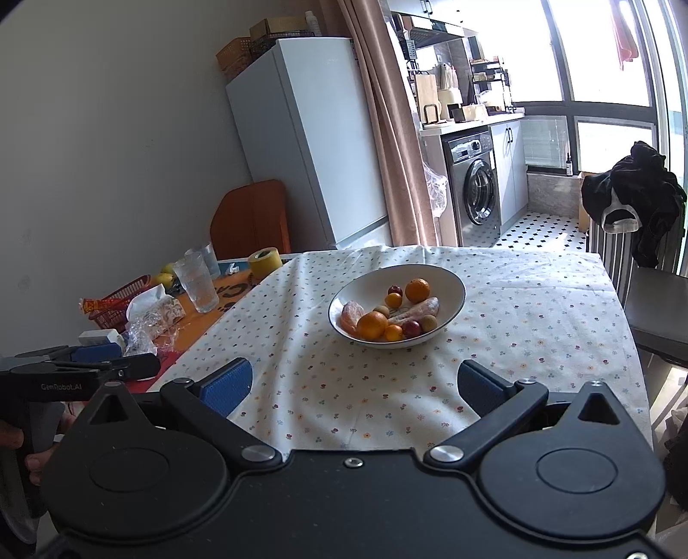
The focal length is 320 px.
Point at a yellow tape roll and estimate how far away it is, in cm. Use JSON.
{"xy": [266, 261], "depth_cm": 75.2}
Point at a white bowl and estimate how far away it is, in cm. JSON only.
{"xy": [366, 290], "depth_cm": 54.5}
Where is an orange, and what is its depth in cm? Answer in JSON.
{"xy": [371, 325], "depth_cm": 43.4}
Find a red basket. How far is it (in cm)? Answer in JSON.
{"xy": [113, 317], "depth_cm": 68.1}
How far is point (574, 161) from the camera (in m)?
2.104
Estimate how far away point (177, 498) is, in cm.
3.9
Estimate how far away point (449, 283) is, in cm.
48.5
